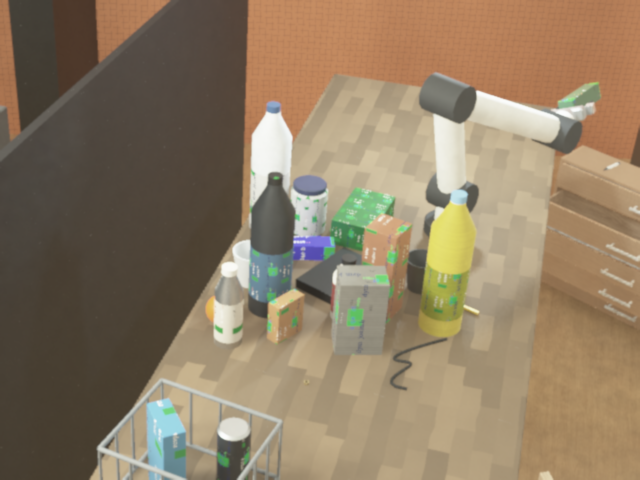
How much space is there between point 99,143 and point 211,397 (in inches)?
30.28

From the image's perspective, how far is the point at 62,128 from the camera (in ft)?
6.83

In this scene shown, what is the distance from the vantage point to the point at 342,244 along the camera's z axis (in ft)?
7.92

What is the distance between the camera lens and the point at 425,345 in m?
2.11

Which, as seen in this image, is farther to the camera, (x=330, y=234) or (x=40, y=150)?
(x=330, y=234)

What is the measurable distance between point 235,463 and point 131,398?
117.6 centimetres

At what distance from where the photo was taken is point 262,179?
236.3 centimetres

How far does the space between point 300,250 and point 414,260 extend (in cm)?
25.5

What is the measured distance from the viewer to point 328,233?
2463 mm

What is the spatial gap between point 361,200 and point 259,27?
2.30 m

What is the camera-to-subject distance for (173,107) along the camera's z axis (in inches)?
106.94

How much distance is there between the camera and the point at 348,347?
6.786ft

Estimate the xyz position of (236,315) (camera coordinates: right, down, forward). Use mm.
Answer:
(-161, 145, 2033)

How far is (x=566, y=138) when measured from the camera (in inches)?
97.59

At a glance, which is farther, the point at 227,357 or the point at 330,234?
the point at 330,234

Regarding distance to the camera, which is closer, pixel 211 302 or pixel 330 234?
pixel 211 302

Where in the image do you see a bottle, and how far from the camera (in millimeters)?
(228, 309), 2018 millimeters

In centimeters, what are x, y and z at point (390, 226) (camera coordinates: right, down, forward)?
(14.1, -2.7, 210.5)
